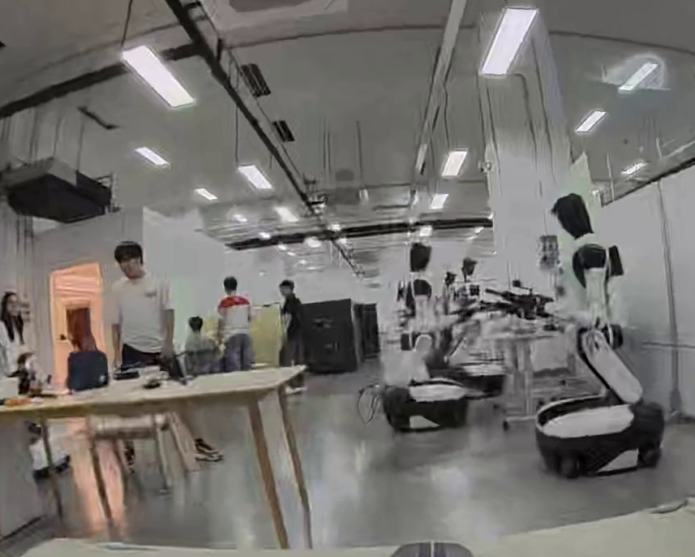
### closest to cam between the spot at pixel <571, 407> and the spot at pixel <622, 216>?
the spot at pixel <571, 407>

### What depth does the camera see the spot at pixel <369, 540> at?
roughly 1.79 m

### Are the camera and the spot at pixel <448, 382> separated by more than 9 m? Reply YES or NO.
NO

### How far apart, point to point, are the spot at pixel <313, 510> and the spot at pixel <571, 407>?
roughly 1.55 m

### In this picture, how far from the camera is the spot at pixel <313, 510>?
roughly 2.24 m

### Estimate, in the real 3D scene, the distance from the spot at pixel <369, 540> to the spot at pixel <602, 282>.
roughly 1.70 m

